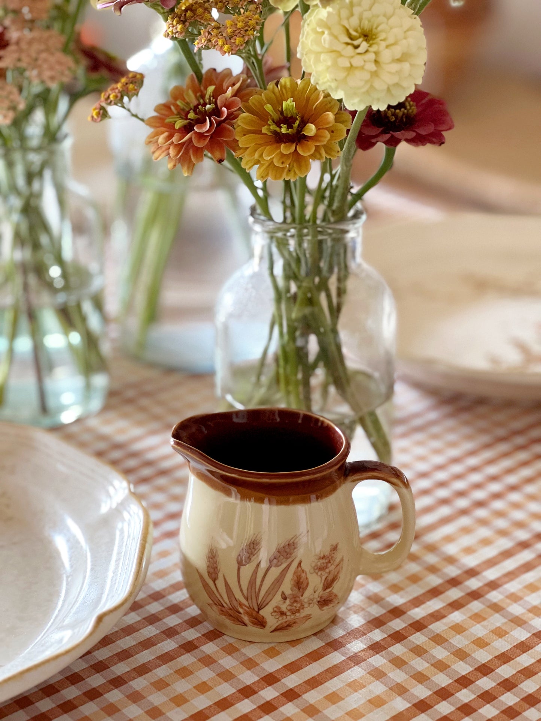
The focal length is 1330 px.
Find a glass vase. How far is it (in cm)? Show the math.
Location: (172, 231)
Opposite edges: (155, 38), (181, 370)
Apparent size = sqrt((181 - 155)^2 + (370 - 38)^2) = 333 px
Real size: about 21.9 cm
Distance = focal length * real size / apparent size = 1330 * 21.9 / 333 = 87.5 cm
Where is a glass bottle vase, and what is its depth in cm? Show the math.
Location: (313, 336)
Opposite edges: (252, 213), (380, 516)
Apparent size = sqrt((380 - 252)^2 + (516 - 213)^2) = 329 px
Real size: about 16.5 cm
Distance = focal length * real size / apparent size = 1330 * 16.5 / 329 = 66.7 cm
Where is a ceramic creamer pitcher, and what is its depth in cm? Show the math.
Location: (275, 521)
Opposite edges: (253, 410), (298, 637)
Apparent size = sqrt((298 - 253)^2 + (637 - 410)^2) = 231 px
Real size: about 10.3 cm
Distance = focal length * real size / apparent size = 1330 * 10.3 / 231 = 59.3 cm
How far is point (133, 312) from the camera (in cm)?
88.8
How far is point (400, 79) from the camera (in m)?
0.536
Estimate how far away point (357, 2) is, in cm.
53.6
